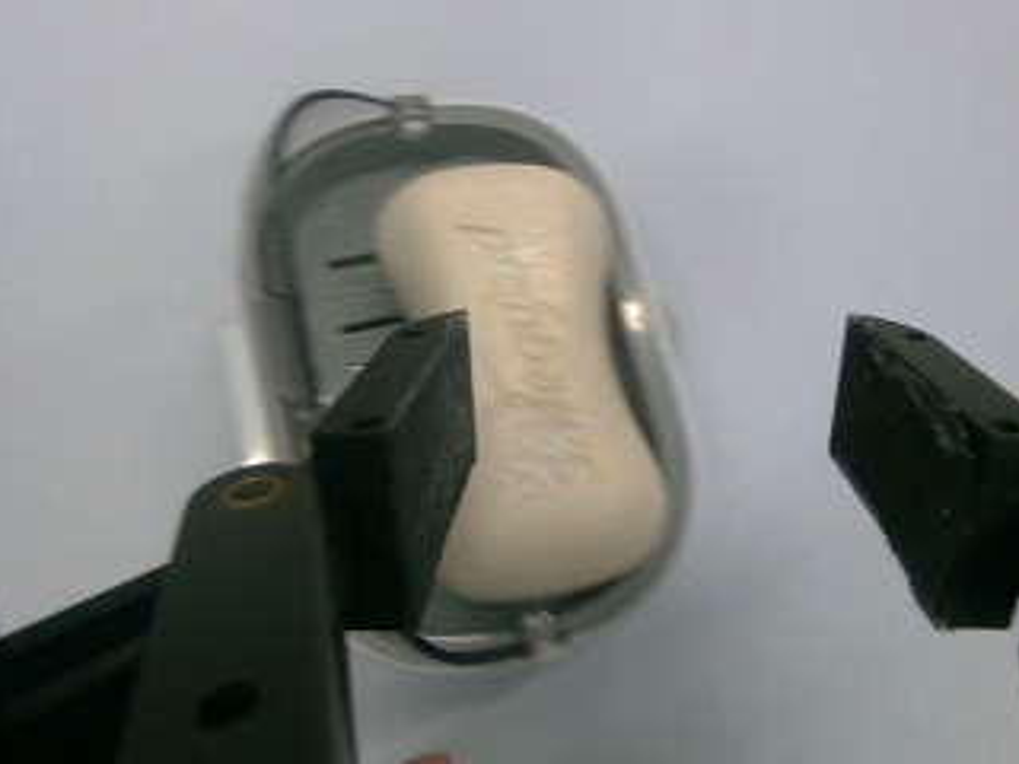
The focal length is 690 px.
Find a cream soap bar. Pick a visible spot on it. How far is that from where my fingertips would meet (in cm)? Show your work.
Where the fingertips would meet: at (642, 352), depth ≈ 10.8 cm
Cream soap bar: at (533, 396), depth ≈ 13.9 cm
Forward = object depth - fingertip depth = 13.9 - 10.8 = 3.1 cm
Right of the fingertips ≈ -2.0 cm
Down from the fingertips ≈ 0.7 cm
Distance = sqrt(forward^2 + right^2 + down^2) = sqrt(3.1^2 + (-2.0)^2 + 0.7^2) = 3.8 cm
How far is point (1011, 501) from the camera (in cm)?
7.6
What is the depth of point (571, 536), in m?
0.139
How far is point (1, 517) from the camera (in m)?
0.171
